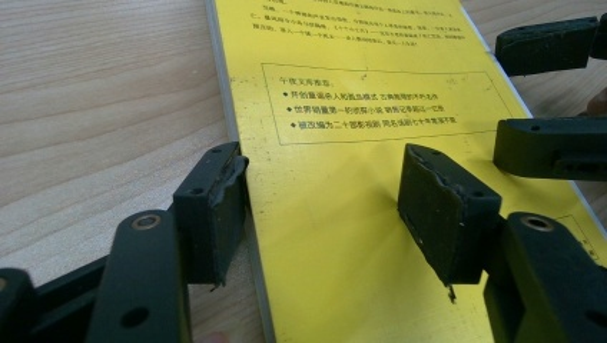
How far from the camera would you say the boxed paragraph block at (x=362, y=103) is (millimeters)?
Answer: 124 mm.
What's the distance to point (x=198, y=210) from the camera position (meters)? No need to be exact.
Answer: 0.07 m.
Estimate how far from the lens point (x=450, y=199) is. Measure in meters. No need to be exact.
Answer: 0.07 m.
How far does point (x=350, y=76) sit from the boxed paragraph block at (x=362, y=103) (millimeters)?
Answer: 14 mm.
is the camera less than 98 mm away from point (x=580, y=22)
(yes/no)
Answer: No.
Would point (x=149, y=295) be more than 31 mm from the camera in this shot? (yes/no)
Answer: Yes.
